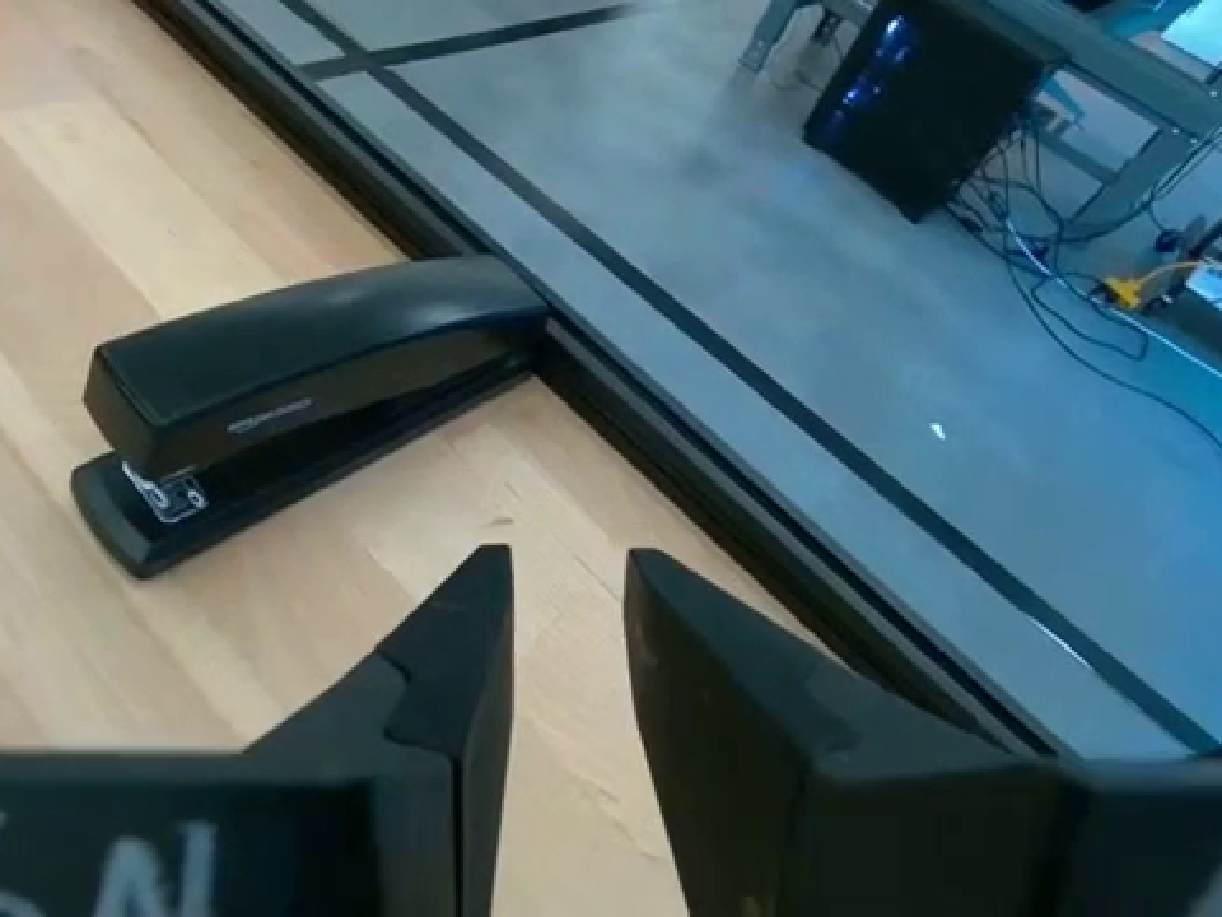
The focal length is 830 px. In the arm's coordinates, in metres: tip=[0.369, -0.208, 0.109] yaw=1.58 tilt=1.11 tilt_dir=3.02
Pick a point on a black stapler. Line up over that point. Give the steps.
Black stapler: pixel (294, 383)
Spot straight below the gripper: (409, 860)
Error right in the image ~ -0.046 m
Error up in the image ~ 0.093 m
Image right, in the arm's axes = (cos(yaw), sin(yaw)) = (cos(1.58), sin(1.58)) = (-0.009, 1.000)
Image up, in the arm's axes = (-sin(yaw), cos(yaw)) = (-1.000, -0.009)
Move = error right * image right + error up * image up = -0.046 * (-0.009, 1.000) + 0.093 * (-1.000, -0.009) = (-0.093, -0.047) m
Goal = tip + move = (0.369, -0.208) + (-0.093, -0.047) = (0.276, -0.255) m
Distance to move = sqrt((-0.093)**2 + (-0.047)**2) = 0.104 m
Lined up before the move (within 0.02 m)? 0.104 >= 0.02, so no
